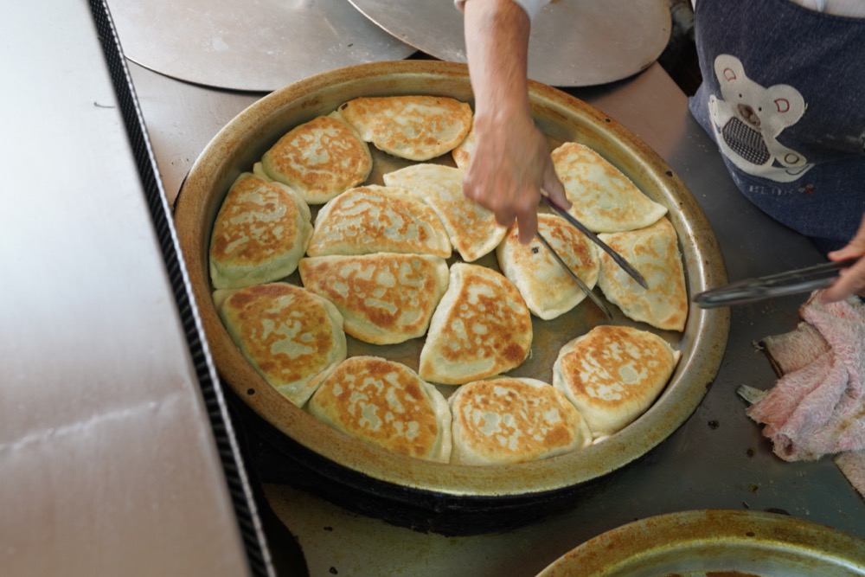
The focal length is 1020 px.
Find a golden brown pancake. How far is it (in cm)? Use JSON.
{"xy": [379, 292], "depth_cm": 93.2}
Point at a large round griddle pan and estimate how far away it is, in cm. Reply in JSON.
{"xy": [547, 337], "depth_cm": 97.6}
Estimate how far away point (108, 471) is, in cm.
54.8
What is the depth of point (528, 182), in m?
0.835
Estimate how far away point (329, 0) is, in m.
1.221
